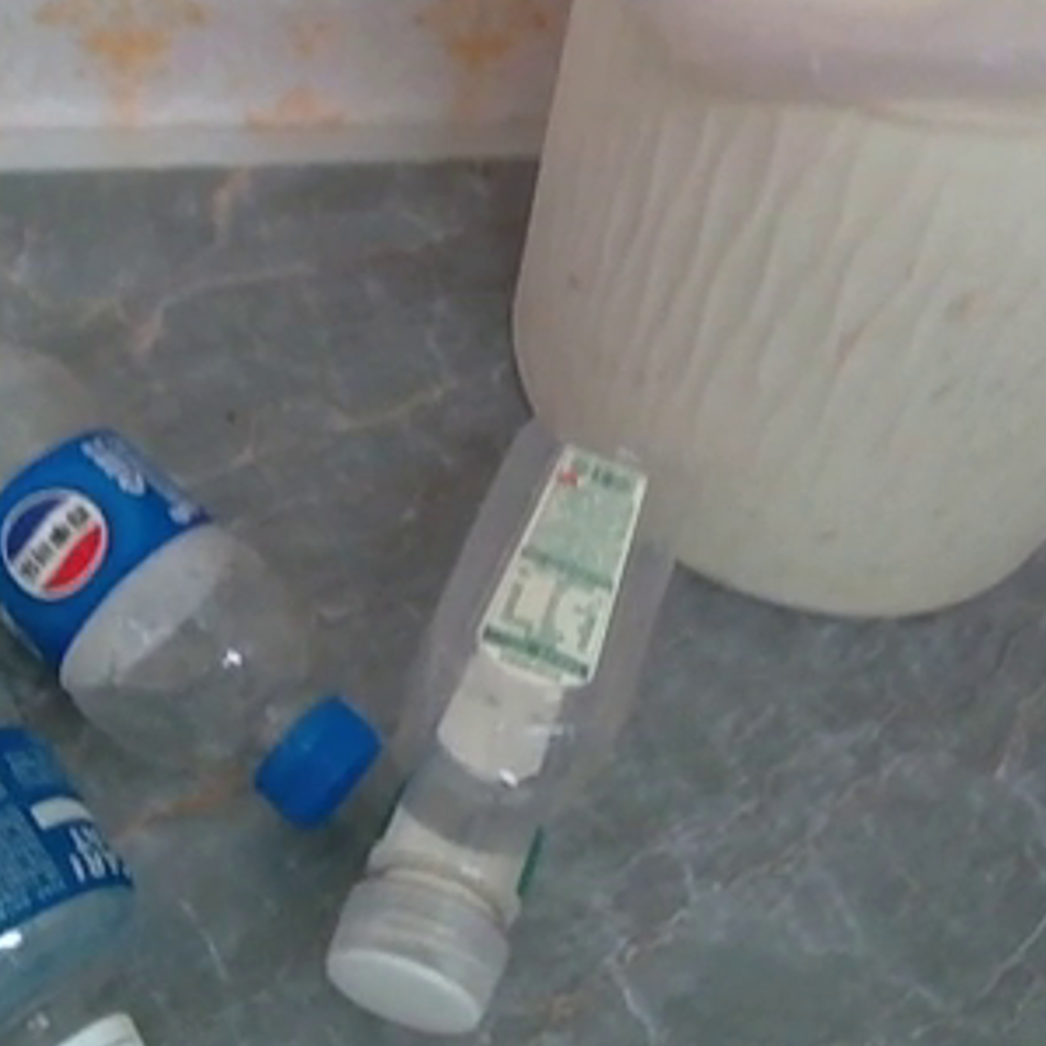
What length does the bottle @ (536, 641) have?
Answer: 0.156 meters
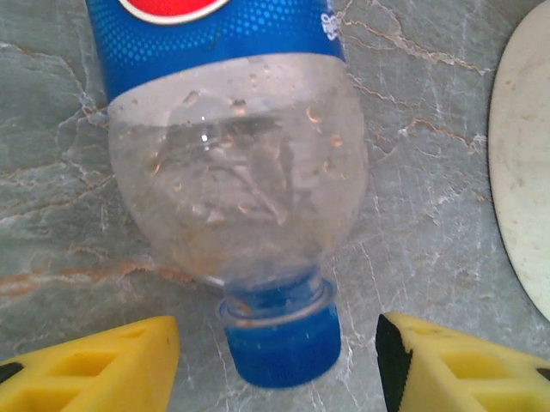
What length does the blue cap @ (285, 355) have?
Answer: 0.027 meters
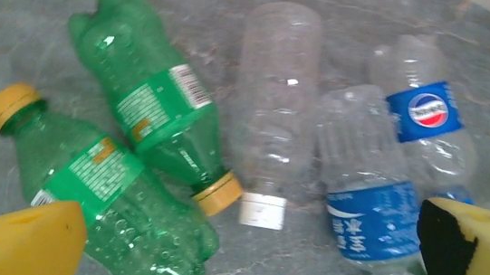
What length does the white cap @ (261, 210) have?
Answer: 0.029 meters
